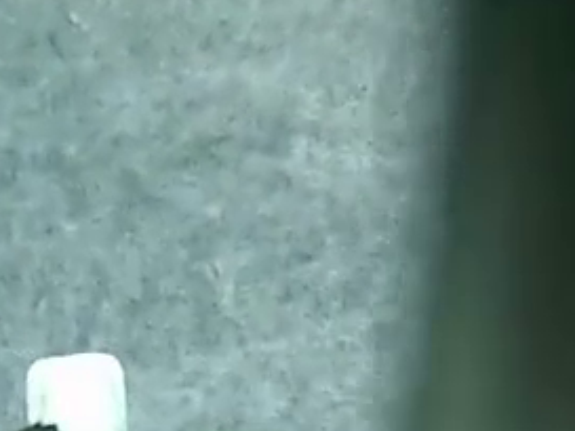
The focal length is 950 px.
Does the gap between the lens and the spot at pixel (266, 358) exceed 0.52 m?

No

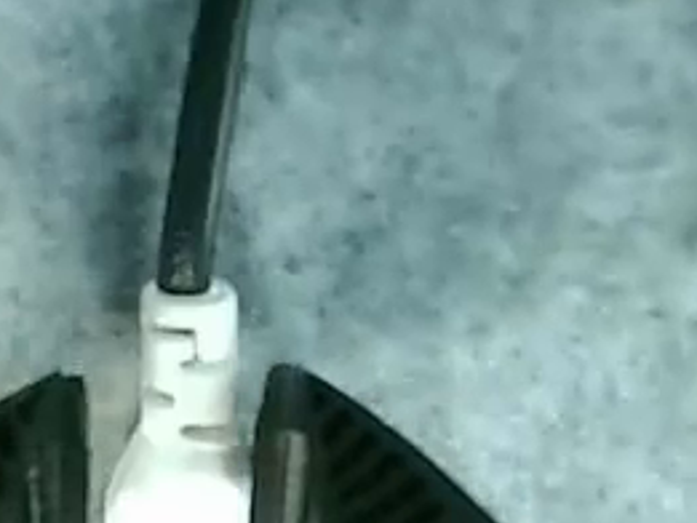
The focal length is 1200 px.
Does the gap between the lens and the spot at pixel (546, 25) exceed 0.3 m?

No

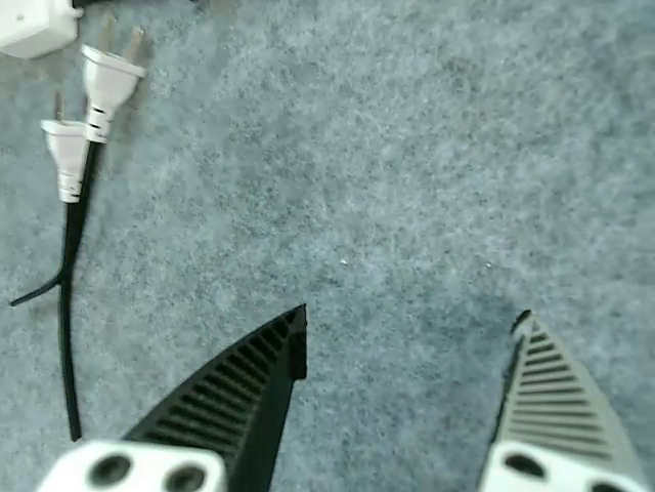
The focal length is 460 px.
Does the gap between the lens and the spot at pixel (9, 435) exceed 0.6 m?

No

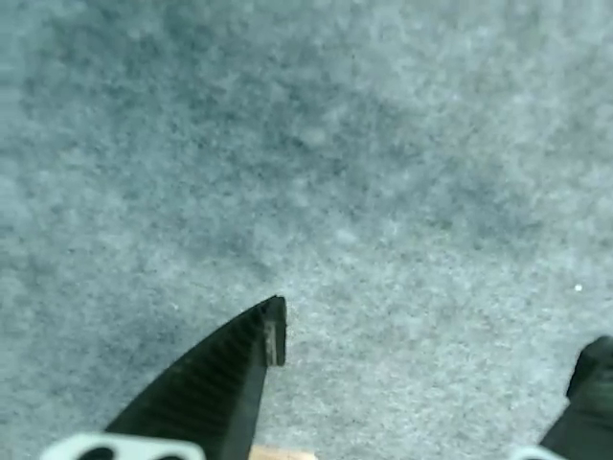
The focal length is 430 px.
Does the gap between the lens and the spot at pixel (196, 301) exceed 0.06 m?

Yes

